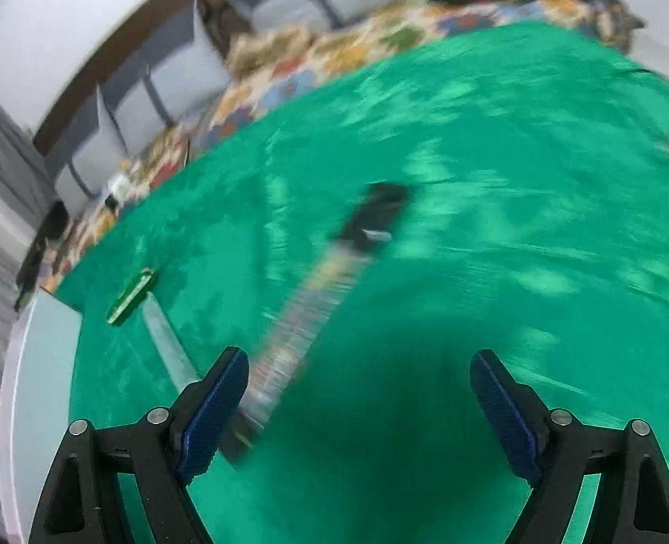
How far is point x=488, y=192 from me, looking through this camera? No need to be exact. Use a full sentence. The distance from the camera to point x=488, y=192 is 8in.
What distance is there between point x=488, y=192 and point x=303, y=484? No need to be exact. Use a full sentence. The vector from point x=488, y=192 to point x=303, y=484 has a length of 9in.
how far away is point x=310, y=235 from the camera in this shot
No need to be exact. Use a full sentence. The range from the camera to point x=310, y=235 is 10in.
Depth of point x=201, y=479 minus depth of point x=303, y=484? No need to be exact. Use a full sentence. Point x=201, y=479 is more remote from the camera than point x=303, y=484 by 1in.
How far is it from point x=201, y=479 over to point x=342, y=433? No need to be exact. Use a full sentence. The estimated distance from point x=342, y=433 to point x=201, y=479 is 5in.
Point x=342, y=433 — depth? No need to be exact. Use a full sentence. The camera is separated from point x=342, y=433 by 6in.
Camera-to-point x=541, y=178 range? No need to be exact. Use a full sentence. Along the camera's viewing axis, point x=541, y=178 is 7in out.
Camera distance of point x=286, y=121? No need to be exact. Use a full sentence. In camera coordinates, point x=286, y=121 has a depth of 15in.
